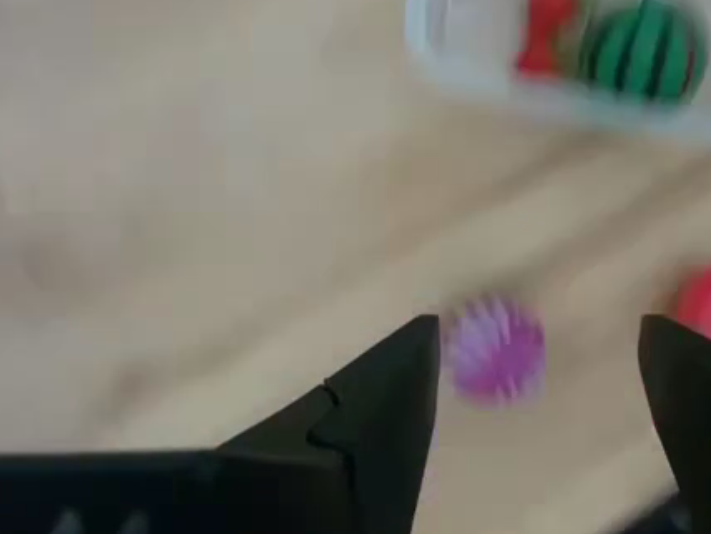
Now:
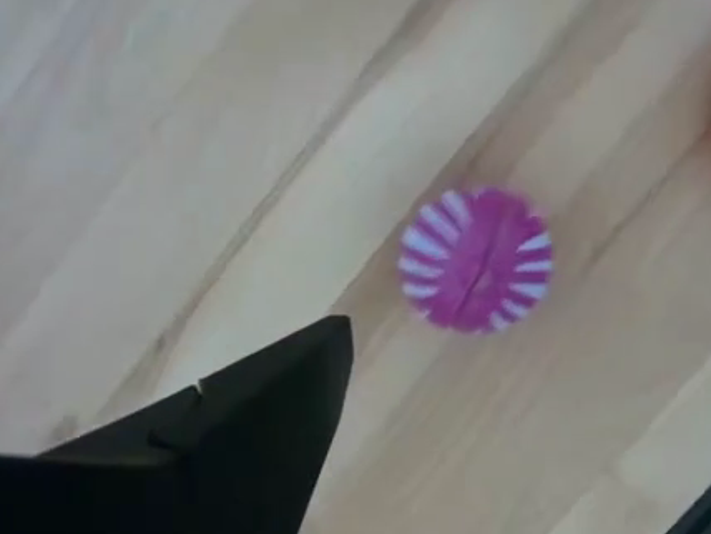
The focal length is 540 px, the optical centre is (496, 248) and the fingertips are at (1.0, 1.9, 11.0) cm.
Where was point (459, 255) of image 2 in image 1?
[494, 346]
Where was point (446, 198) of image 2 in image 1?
[495, 304]
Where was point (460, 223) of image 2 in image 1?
[501, 326]
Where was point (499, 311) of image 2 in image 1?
[502, 389]
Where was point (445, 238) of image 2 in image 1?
[489, 332]
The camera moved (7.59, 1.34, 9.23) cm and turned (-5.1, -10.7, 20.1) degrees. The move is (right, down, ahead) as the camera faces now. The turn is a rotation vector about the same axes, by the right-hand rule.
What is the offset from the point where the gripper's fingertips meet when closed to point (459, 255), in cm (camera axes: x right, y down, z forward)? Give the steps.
Same point in image 1: (494, 346)
Lens distortion: small
Corrected for the turn = (494, 346) rotated by (5.1, 10.7, -20.1) degrees = (619, 276)
Parallax in x = 619 - 459 = 160 px
Pixels from centre = 619 - 496 = 123 px
Depth = (focal length * move right - pixels from centre * move ahead) / parallax = (540 * 7.59 - 123 * 9.23) / 160 = (4098.6 - 1135.29) / 160 = 2963.31 / 160 = 18.5 cm
Right of the camera = (x - centre x) * depth / focal length = (459 - 496) * 18.5 / 540 = -1.3 cm
Down from the camera = (y - centre y) * depth / focal length = (255 - 248) * 18.5 / 540 = 0.2 cm
From the fingertips = (right, down, depth) - fingertips = (-1.3, 0.2, 18.5) - (1.0, 1.9, 11.0) = (-2.3, -1.7, 7.5) cm
Between the fingers? no
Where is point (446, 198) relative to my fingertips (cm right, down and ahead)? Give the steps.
Same point in image 1: (495, 304)
Lens distortion: small
Corrected for the turn = (495, 304) rotated by (5.1, 10.7, -20.1) degrees = (606, 236)
Parallax in x = 606 - 446 = 160 px
Pixels from centre = 606 - 496 = 110 px
Depth = (focal length * move right - pixels from centre * move ahead) / parallax = (540 * 7.59 - 110 * 9.23) / 160 = (4098.6 - 1015.3) / 160 = 3083.3 / 160 = 19.3 cm
Right of the camera = (x - centre x) * depth / focal length = (446 - 496) * 19.3 / 540 = -1.8 cm
Down from the camera = (y - centre y) * depth / focal length = (198 - 248) * 19.3 / 540 = -1.8 cm
From the fingertips = (right, down, depth) - fingertips = (-1.8, -1.8, 19.3) - (1.0, 1.9, 11.0) = (-2.8, -3.7, 8.3) cm
Between the fingers? no
